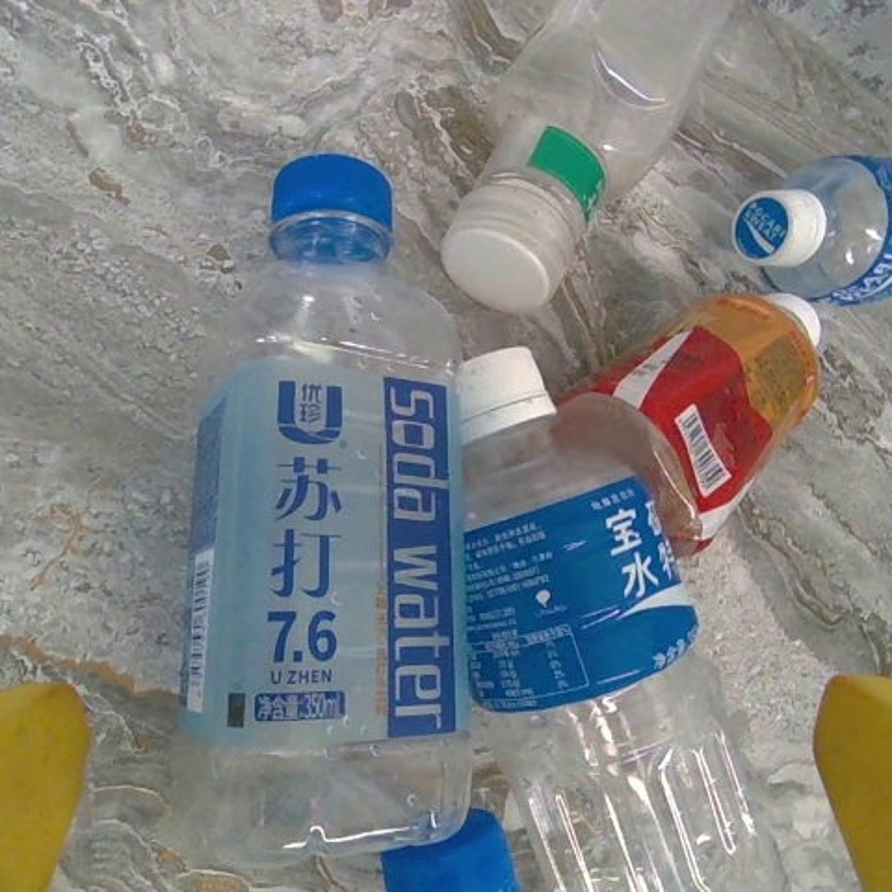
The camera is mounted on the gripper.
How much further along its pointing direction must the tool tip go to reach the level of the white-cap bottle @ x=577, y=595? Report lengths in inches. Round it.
It's 3 inches.
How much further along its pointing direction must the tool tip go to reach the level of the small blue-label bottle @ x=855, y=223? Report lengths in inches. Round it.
It's 9 inches.
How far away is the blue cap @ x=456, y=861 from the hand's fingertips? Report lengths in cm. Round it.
It measures 9 centimeters.
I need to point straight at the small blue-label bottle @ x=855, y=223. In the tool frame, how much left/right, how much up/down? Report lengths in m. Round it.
Move 0.17 meters right and 0.03 meters up.
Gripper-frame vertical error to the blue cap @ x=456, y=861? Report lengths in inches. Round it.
Go 3 inches down.
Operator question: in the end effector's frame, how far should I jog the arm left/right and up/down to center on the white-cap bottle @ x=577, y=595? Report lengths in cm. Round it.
Move 3 centimeters right and 3 centimeters down.
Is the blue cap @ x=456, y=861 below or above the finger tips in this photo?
In the photo, the blue cap @ x=456, y=861 is below the finger tips.
